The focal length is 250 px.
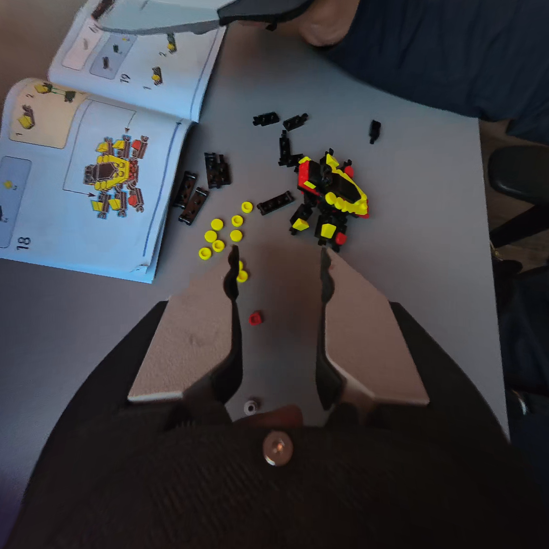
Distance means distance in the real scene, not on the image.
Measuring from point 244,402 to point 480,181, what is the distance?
0.28 meters

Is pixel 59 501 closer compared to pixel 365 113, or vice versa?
pixel 59 501

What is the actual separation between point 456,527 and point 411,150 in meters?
0.27

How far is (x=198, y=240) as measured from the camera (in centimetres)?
17.5

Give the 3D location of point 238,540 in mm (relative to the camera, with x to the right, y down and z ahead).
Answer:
(-5, 41, 40)

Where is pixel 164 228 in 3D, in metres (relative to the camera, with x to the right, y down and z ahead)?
(-0.074, -0.031, 0.172)

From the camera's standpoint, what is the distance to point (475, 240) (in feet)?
0.71

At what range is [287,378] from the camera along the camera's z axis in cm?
16.3

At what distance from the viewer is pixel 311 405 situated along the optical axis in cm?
16.1

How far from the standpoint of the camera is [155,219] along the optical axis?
15.9cm

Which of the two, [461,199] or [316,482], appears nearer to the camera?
[316,482]

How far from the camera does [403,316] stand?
85mm

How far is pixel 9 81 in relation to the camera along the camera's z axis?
0.18m

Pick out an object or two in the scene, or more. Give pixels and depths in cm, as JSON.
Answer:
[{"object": "booklet", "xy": [77, 182], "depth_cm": 15.7}, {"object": "grey table", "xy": [419, 198], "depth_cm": 21.8}, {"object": "black chair", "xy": [533, 179], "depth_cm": 31.0}]

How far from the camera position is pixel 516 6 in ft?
0.64

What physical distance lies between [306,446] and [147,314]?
0.215 ft

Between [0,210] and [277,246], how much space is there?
16.6 cm

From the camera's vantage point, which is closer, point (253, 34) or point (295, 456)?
point (295, 456)
